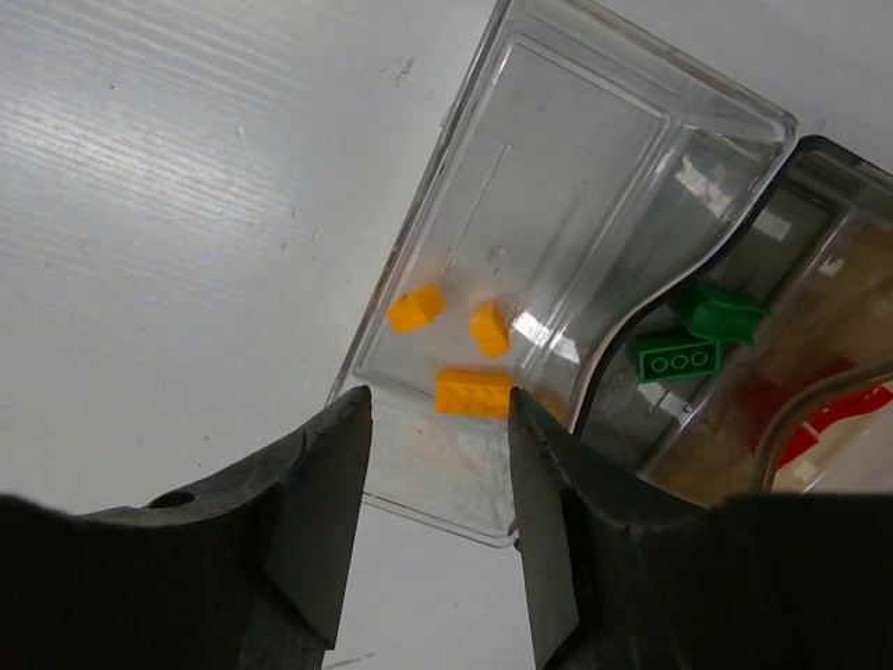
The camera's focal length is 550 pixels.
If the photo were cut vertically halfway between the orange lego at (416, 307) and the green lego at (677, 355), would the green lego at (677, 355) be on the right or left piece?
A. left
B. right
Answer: B. right
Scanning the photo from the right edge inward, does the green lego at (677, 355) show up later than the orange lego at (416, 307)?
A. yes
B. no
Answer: B. no
